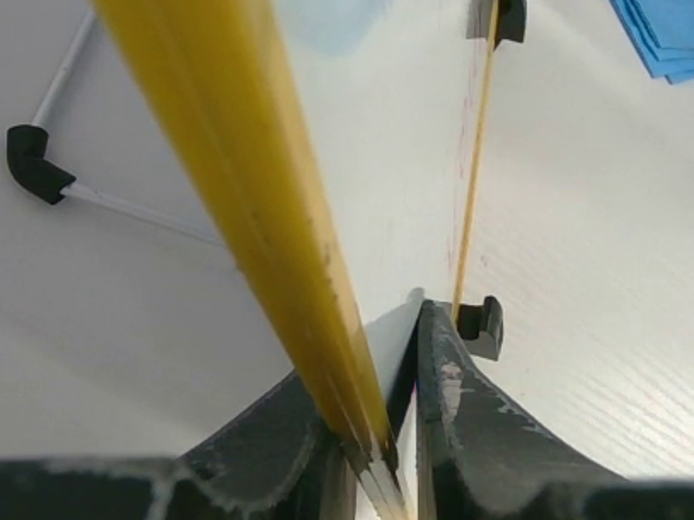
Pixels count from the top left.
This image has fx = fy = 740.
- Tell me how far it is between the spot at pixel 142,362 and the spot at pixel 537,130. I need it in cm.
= 21.2
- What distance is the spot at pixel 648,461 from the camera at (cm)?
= 30.5
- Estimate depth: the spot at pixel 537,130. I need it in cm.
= 34.1
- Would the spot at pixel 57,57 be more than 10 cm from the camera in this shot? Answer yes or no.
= Yes.
